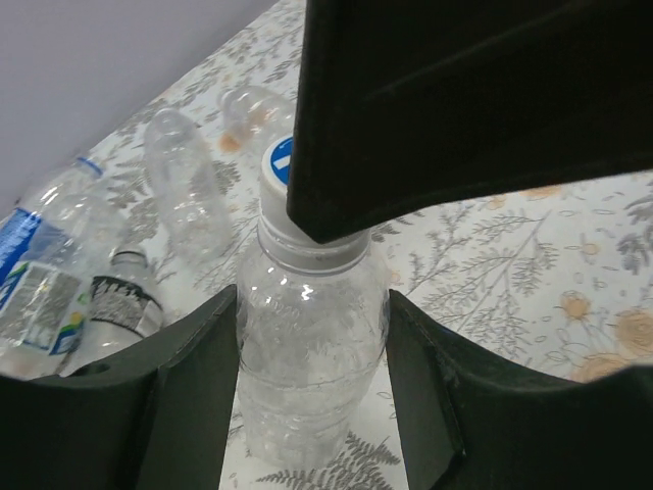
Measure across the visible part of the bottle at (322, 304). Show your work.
Real span ≈ 4.8 cm
Edge pixels: (238, 304), (387, 304)
Span in pixels = 387 − 238 = 149 px
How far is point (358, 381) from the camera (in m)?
0.133
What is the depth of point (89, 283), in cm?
37.0
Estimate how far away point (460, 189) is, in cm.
6.8
